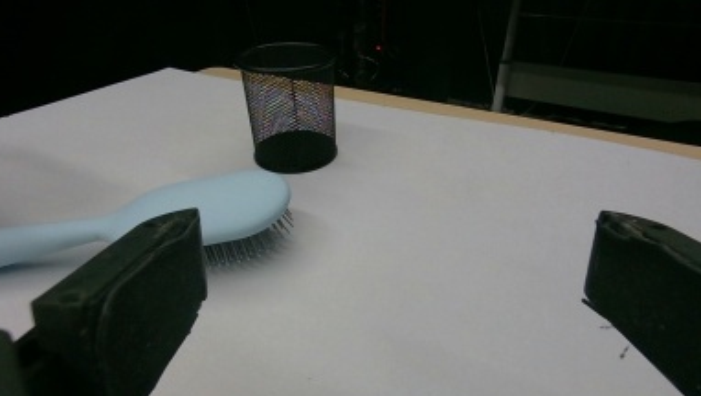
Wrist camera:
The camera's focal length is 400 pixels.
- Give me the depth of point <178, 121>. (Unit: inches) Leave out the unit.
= 19.0
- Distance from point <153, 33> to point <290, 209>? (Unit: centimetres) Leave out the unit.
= 140.2
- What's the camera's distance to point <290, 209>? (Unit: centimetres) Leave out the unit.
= 32.4
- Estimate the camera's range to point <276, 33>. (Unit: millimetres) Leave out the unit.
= 1709
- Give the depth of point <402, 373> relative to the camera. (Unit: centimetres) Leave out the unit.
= 20.3
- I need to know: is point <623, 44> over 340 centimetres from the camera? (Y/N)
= N
